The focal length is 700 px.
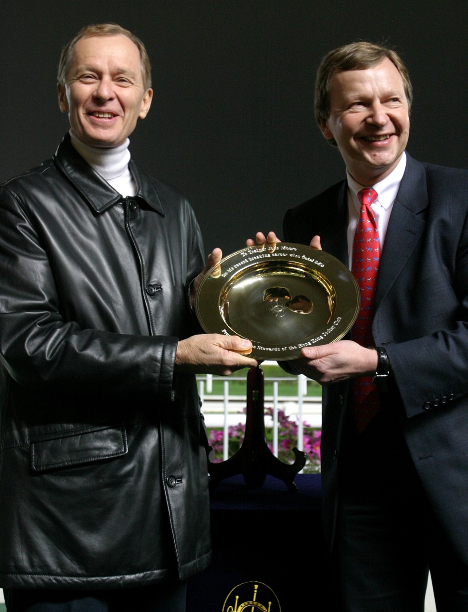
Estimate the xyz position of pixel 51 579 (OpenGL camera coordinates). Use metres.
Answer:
(-0.38, -0.56, -1.43)

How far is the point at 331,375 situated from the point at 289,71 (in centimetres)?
409

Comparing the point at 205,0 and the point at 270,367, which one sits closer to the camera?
the point at 205,0

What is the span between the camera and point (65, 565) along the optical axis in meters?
1.45

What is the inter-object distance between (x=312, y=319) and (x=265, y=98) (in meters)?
3.95

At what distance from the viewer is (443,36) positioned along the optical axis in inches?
196

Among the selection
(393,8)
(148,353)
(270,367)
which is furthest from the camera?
(270,367)

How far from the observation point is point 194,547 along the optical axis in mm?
1552

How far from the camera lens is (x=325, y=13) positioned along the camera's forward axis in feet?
16.5

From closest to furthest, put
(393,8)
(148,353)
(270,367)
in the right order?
(148,353), (393,8), (270,367)

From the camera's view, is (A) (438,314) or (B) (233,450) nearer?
(A) (438,314)

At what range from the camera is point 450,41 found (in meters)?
5.02

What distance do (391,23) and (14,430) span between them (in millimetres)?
4435

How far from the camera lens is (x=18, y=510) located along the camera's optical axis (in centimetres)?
146

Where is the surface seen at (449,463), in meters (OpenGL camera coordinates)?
(0.49, -0.36, -1.59)

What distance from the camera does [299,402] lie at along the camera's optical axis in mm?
4352

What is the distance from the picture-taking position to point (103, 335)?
1489 millimetres

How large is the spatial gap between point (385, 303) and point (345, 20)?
155 inches

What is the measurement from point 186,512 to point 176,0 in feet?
14.6

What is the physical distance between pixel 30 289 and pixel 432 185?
3.33ft

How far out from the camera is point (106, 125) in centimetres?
161

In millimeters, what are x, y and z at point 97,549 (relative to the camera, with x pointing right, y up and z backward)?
(-287, -512, -1462)
